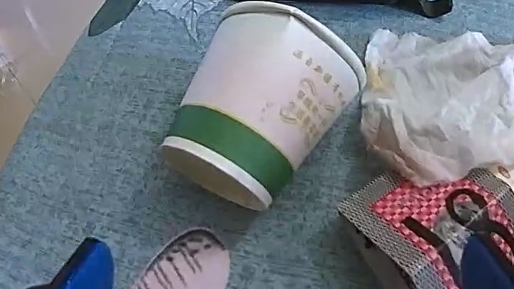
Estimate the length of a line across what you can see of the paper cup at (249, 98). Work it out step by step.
Physical span ≈ 5.8 cm
Opposite edges: (198, 65), (319, 142)
Span in pixels = √((319 - 198)² + (142 - 65)²) = 143 px
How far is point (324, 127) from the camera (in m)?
0.17
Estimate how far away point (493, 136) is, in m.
0.17
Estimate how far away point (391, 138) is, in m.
0.18
